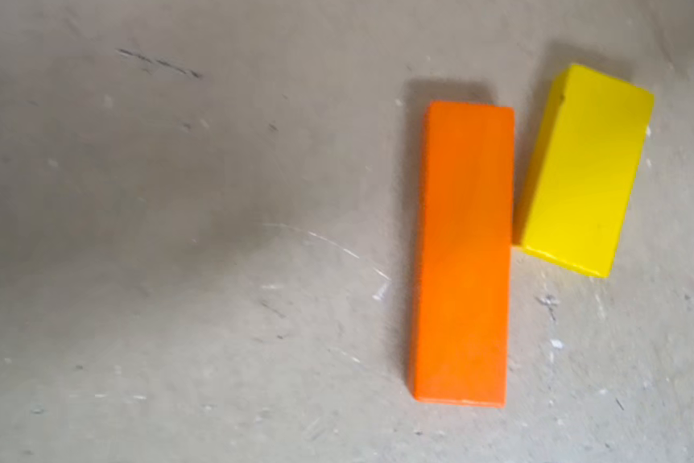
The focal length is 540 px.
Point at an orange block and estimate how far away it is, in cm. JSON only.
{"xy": [468, 141], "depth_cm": 17.6}
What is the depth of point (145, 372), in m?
0.178
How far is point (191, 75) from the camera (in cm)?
18.9
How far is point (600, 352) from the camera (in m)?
0.185
